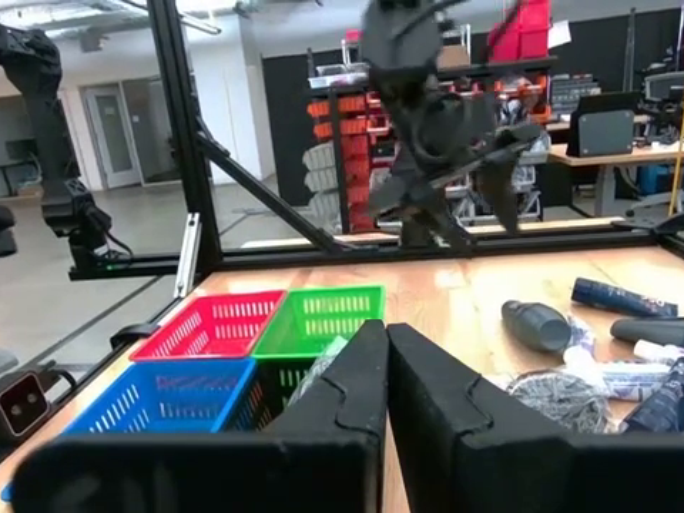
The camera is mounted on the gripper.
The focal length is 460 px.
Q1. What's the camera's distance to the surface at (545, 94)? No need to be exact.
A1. around 210 centimeters

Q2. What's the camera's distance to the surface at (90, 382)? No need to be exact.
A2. around 49 centimeters

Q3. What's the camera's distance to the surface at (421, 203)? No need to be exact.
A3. around 42 centimeters

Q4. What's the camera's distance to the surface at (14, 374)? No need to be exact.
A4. around 41 centimeters

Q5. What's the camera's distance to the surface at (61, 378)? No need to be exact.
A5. around 47 centimeters

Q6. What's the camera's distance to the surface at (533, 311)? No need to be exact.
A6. around 45 centimeters

